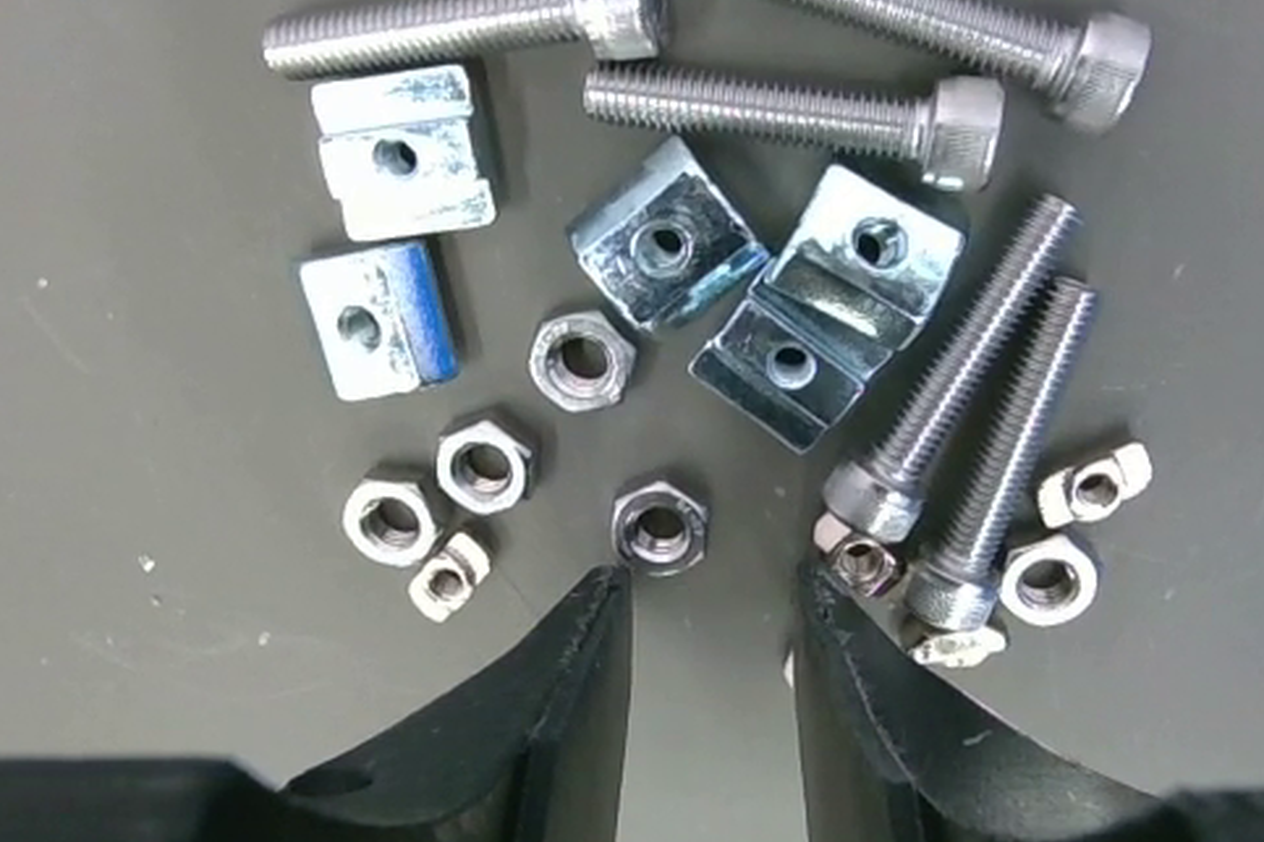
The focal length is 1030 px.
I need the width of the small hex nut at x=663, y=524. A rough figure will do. 13 mm
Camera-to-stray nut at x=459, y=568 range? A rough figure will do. 150 mm
